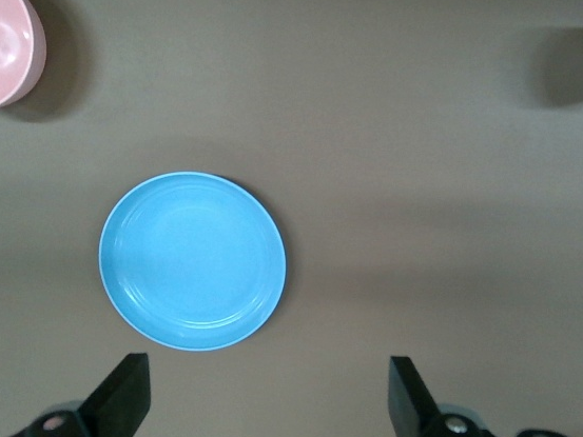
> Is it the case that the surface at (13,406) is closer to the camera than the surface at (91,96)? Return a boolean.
False
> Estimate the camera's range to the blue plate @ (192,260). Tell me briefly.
The blue plate @ (192,260) sits about 451 mm away.
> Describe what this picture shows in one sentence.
A round blue plate lies on a plain grey surface, with part of a pink bowl-like object at the top left and two dark gripper fingers at the bottom.
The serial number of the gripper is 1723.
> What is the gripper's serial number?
The gripper's serial number is 1723.
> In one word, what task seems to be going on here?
Grasping
